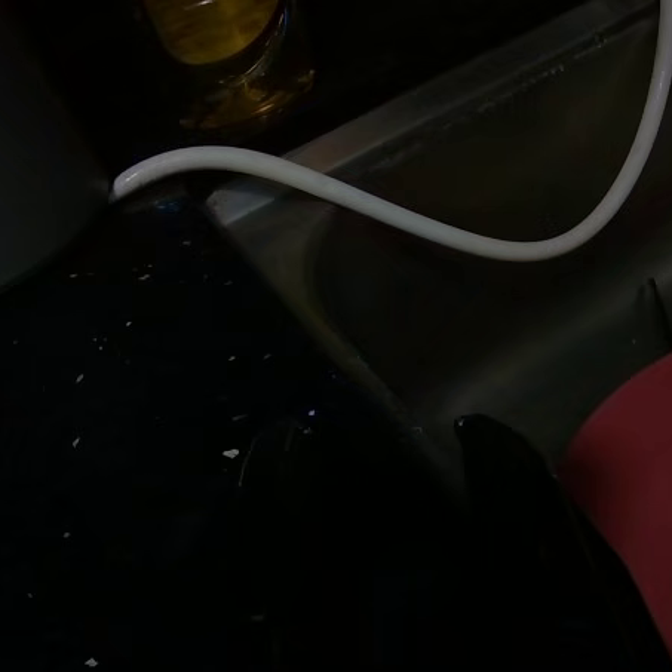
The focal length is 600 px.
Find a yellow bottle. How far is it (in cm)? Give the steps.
Position in the image: (241, 48)
Edge pixels: (183, 64), (299, 31)
Apparent span = √((299 - 183)² + (64 - 31)²) = 121 px
Physical span ≈ 6.3 cm
Distance from the camera = focal length · physical span / apparent span = 600 · 6.3 / 121 = 31.2 cm
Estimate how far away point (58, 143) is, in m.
0.245
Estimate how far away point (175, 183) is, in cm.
28.4
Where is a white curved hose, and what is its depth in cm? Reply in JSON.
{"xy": [205, 156], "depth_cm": 27.8}
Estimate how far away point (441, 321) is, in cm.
37.7
